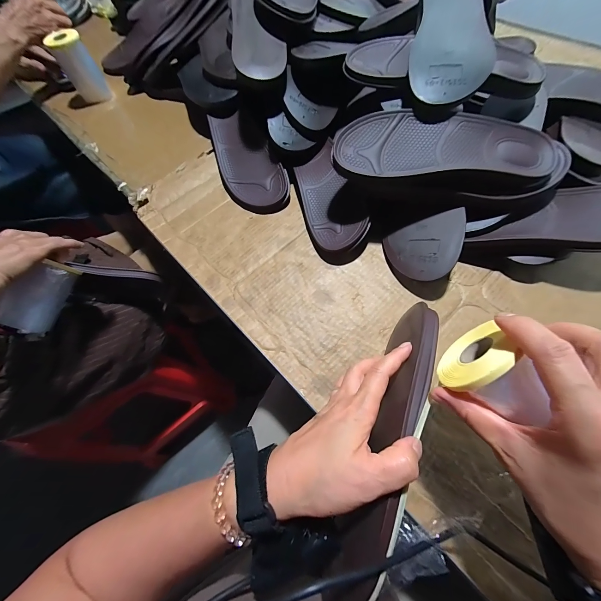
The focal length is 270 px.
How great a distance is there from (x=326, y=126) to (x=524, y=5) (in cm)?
118.3

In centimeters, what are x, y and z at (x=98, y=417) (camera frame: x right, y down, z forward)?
(-45.9, 26.5, 61.0)

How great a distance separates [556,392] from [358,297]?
0.765ft

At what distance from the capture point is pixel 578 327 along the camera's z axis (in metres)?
0.168

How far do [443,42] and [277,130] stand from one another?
0.244m

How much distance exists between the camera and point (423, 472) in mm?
282

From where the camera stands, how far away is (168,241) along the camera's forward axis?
0.431 meters

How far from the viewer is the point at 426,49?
348 millimetres

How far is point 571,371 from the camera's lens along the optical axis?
0.142m

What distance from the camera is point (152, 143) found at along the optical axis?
53.9 centimetres

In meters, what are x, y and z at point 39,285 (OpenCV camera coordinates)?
(-0.371, -0.022, 0.382)

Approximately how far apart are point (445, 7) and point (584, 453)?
0.537 meters

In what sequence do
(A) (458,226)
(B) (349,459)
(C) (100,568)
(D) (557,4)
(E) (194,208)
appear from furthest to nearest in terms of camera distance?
(D) (557,4) > (E) (194,208) > (A) (458,226) > (C) (100,568) > (B) (349,459)

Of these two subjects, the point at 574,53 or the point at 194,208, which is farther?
the point at 574,53

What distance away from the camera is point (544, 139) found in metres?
0.331

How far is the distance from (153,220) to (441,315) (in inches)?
18.40

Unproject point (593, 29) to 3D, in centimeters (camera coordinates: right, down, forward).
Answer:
(94.5, -87.3, 86.3)

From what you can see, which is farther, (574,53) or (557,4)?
(557,4)

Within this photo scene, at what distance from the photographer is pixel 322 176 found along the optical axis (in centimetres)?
43.6

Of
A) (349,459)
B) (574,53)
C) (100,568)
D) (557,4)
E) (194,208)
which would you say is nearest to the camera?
(349,459)

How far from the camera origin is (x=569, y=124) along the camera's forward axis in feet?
1.259

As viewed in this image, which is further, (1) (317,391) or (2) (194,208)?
(2) (194,208)

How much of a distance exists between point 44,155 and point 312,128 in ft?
2.820
